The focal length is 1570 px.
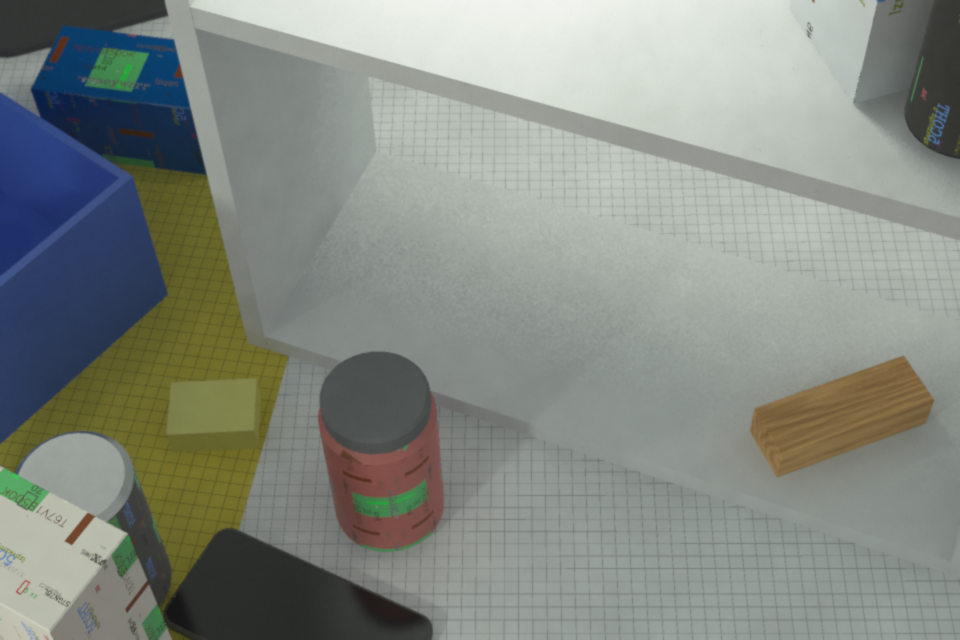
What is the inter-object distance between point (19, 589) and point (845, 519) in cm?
48.5

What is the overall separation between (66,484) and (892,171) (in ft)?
1.496

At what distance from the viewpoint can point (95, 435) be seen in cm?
86.0

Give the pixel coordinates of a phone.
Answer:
[280,599]

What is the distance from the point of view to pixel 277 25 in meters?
0.794

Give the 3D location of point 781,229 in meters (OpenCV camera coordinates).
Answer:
(0.210, -0.063, 1.095)

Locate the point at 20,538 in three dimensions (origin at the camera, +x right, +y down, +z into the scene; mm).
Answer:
(-211, 100, 721)

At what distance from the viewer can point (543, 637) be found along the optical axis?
91.5cm

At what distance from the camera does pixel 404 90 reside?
118.6 centimetres

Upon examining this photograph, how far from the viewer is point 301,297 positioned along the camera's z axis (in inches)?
41.36

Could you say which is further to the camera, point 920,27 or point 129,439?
point 129,439

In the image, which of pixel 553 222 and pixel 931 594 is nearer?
pixel 931 594

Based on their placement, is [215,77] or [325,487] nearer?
[215,77]

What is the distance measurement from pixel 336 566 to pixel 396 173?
1.001 feet

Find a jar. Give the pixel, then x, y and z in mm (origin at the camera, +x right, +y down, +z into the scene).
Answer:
[382,450], at (-53, 71, 858)

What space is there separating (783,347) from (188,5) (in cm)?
44.3

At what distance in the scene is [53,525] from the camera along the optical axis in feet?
2.377

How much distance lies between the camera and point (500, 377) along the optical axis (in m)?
1.008

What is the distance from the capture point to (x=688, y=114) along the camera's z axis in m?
0.750
